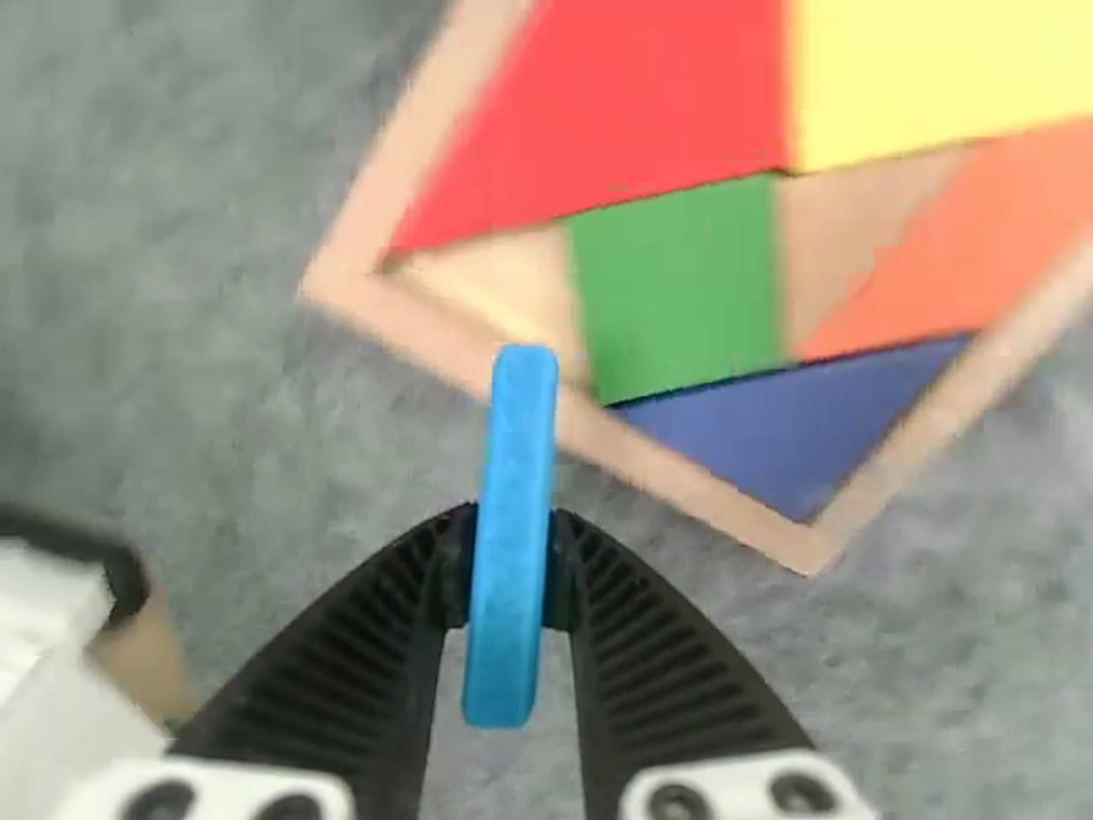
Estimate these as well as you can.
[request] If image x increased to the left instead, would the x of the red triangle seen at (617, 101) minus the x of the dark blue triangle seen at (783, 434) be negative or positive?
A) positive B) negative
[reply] A)
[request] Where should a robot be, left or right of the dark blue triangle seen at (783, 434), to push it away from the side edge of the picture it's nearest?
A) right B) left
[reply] A)
